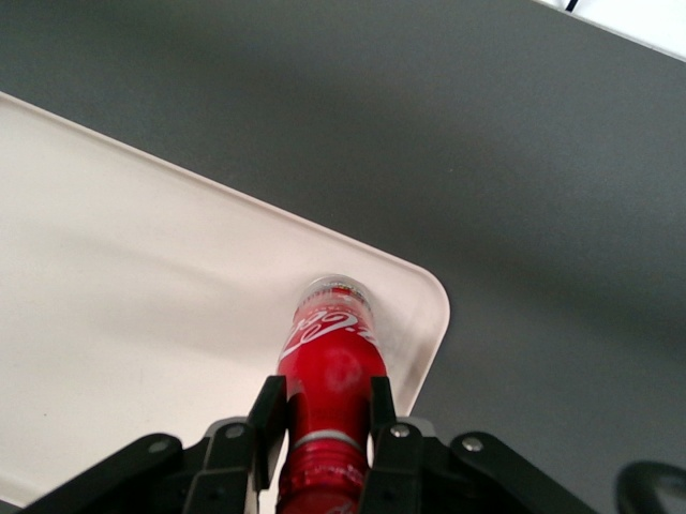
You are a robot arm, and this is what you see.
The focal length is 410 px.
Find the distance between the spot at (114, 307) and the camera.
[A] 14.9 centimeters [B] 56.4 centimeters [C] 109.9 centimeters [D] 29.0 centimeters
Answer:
[D] 29.0 centimeters
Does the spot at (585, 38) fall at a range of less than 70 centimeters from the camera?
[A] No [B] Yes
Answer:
[B] Yes
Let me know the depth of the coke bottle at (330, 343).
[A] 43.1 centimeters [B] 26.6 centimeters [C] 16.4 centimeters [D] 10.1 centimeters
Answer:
[C] 16.4 centimeters
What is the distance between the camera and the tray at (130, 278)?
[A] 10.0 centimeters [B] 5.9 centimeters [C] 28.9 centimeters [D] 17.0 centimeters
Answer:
[C] 28.9 centimeters
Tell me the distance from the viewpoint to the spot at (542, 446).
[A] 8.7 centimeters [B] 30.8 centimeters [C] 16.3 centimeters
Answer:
[B] 30.8 centimeters
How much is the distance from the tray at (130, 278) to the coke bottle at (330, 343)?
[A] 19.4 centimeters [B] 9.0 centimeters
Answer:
[A] 19.4 centimeters
